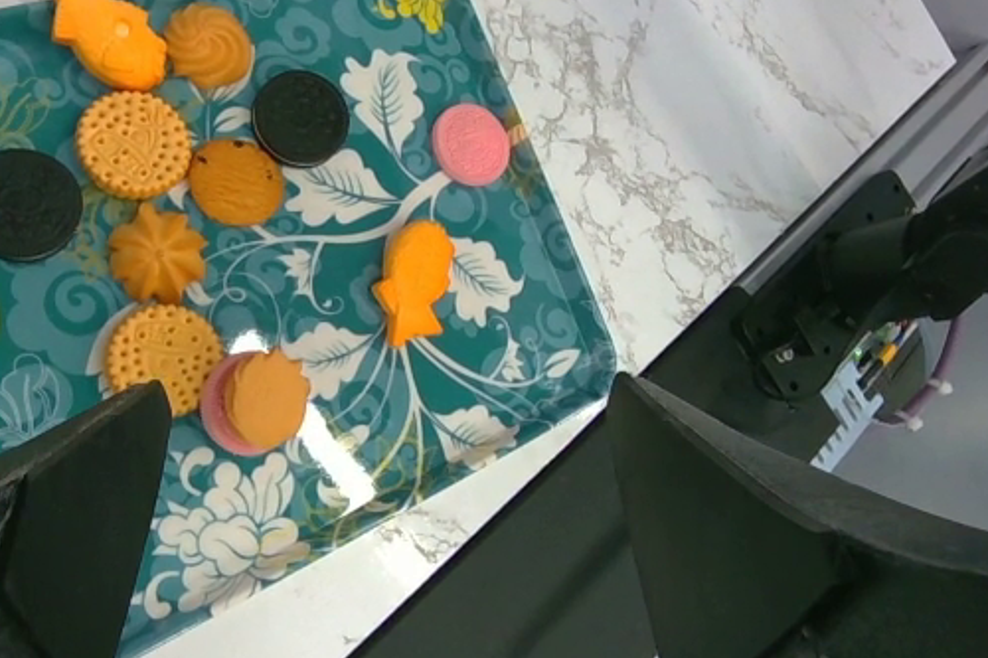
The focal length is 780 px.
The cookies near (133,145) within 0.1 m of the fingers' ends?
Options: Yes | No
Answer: No
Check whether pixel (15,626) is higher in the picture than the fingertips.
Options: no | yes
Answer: no
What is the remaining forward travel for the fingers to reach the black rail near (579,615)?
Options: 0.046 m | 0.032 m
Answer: 0.046 m
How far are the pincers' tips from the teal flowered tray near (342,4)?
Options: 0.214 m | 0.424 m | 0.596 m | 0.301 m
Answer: 0.301 m
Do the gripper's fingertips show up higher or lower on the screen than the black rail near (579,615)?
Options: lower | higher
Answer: higher
